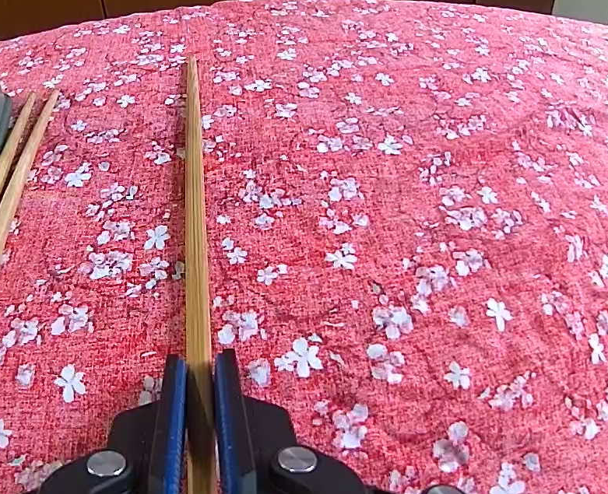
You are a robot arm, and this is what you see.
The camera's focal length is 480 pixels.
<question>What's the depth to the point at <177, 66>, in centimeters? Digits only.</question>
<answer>23.9</answer>
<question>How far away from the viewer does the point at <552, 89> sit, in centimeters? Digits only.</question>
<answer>26.2</answer>
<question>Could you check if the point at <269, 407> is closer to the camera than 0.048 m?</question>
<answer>no</answer>
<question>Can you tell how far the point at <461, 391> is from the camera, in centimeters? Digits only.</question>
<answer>12.9</answer>
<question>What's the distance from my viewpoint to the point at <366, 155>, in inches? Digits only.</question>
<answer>7.8</answer>
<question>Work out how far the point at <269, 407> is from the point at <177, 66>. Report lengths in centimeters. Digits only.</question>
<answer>20.2</answer>
